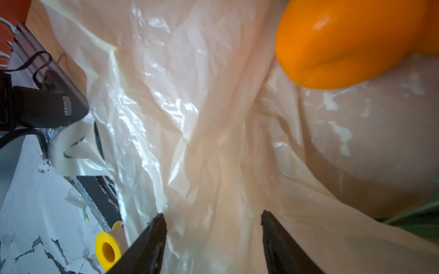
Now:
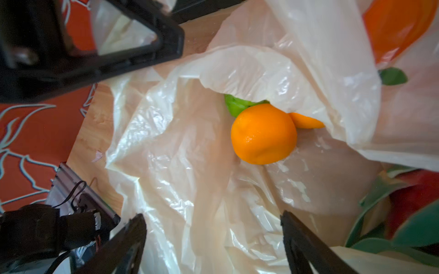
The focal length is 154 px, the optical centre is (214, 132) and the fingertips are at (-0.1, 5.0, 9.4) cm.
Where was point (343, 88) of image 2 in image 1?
out of view
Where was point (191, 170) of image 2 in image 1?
[203, 56]
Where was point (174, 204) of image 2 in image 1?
[168, 105]
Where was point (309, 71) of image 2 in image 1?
out of view
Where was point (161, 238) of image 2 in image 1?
[143, 143]
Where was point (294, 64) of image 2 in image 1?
out of view
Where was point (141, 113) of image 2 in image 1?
out of view
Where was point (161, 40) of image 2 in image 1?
out of view
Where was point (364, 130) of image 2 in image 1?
out of view
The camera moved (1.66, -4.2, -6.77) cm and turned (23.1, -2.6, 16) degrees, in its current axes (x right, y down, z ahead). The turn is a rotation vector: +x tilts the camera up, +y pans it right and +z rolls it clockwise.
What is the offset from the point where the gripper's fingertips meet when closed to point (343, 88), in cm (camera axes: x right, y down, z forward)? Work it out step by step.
In image 1: out of view, so can't triangulate
Depth: about 8.3 cm
Right of the camera: about 6.9 cm
Down from the camera: about -2.2 cm
From the fingertips = (right, down, depth) - fingertips = (6.9, -2.2, 8.3) - (-0.1, 5.0, 9.4) = (7.0, -7.2, -1.1) cm
Between the fingers? no
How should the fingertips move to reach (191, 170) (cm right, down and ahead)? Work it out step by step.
In image 1: (203, 56)
Lens distortion: small, but non-square pixels can throw off triangulation
Depth: about 16.5 cm
Right of the camera: about -2.5 cm
Down from the camera: about 3.8 cm
From the fingertips = (right, down, depth) - fingertips = (-2.5, 3.8, 16.5) - (-0.1, 5.0, 9.4) = (-2.4, -1.2, 7.1) cm
Between the fingers? no
